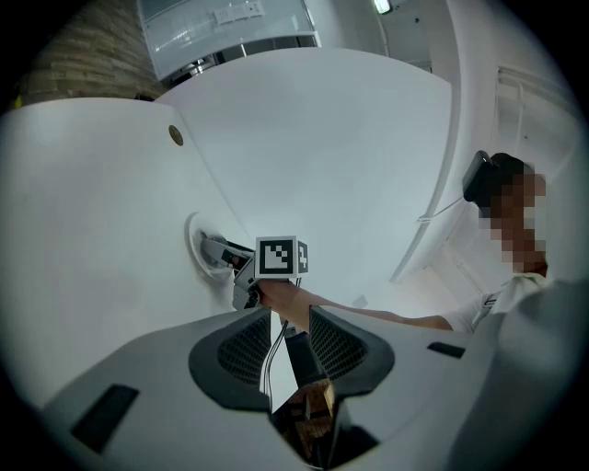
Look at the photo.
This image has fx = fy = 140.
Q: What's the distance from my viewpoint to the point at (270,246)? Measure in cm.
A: 22.8
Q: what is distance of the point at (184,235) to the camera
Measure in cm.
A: 28.8
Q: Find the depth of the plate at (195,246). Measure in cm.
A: 30.7
